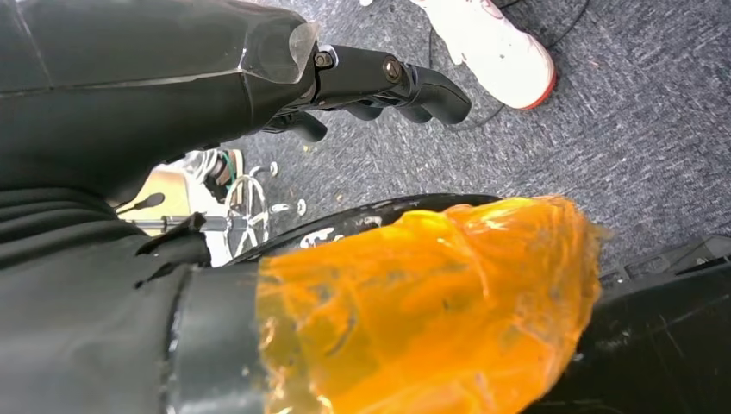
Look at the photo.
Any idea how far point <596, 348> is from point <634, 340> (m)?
0.009 m.

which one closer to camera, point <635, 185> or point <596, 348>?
Point <596, 348>.

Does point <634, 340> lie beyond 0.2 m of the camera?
No.

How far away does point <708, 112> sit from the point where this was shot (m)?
0.408 m.

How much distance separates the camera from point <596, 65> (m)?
0.483 m.

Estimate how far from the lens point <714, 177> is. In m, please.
0.402 m.

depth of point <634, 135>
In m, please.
0.453 m.

